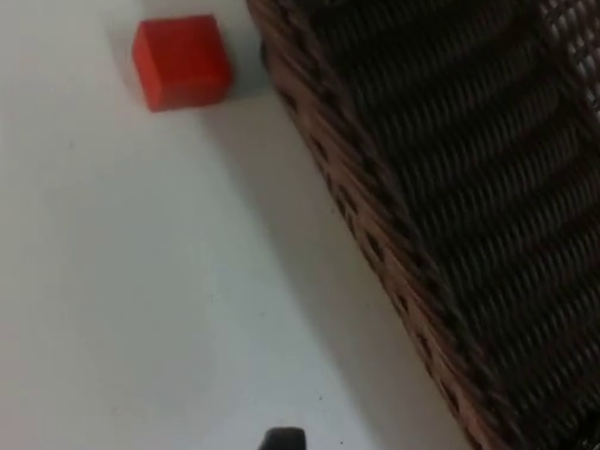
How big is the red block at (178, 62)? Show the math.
Actual span ≈ 3.7 cm
Endpoints: (136, 67), (226, 57)
Span in the image = √((226 − 136)² + (67 − 57)²) = 91 px
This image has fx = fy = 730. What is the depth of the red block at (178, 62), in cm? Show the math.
Distance = focal length × actual span ÷ span in the image = 730 × 3.7 ÷ 91 = 29.7 cm
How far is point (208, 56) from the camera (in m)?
0.290
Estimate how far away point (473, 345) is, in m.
0.261
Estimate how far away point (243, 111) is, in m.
0.320
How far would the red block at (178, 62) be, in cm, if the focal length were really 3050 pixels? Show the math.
Distance = focal length × actual span ÷ span in the image = 3050 × 3.7 ÷ 91 = 124.0 cm
